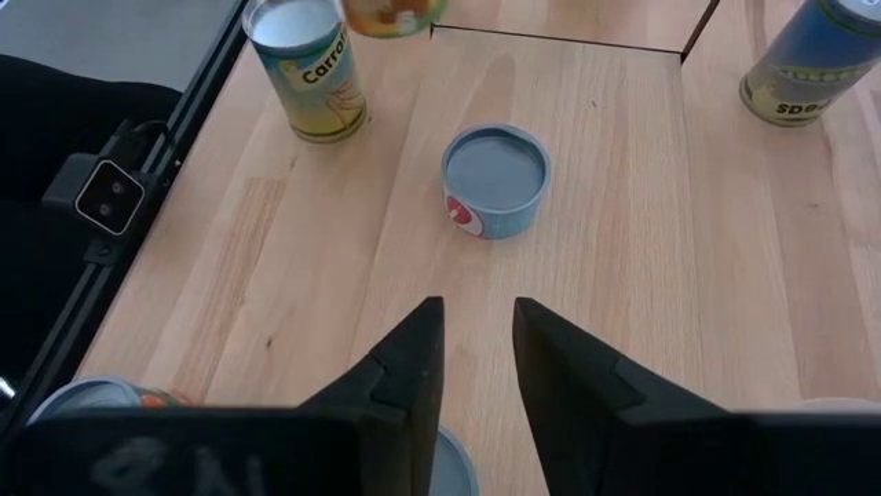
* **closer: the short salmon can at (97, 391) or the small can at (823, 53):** short salmon can
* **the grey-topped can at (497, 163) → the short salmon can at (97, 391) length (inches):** 10
